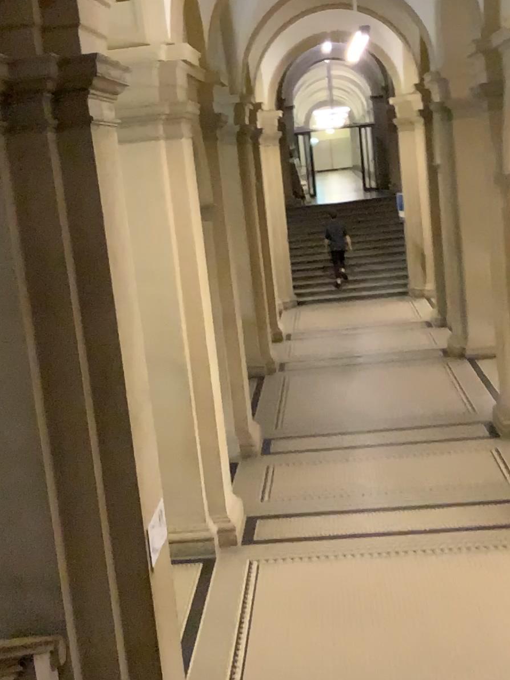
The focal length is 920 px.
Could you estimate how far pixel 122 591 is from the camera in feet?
15.7

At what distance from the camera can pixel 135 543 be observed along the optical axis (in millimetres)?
4833

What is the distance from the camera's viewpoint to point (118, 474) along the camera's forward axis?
15.6ft

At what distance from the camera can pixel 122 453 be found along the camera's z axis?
15.6ft

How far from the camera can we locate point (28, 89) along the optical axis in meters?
4.24

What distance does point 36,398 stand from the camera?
4417 mm

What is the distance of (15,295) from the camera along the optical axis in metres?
4.25

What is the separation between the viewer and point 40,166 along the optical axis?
435 centimetres
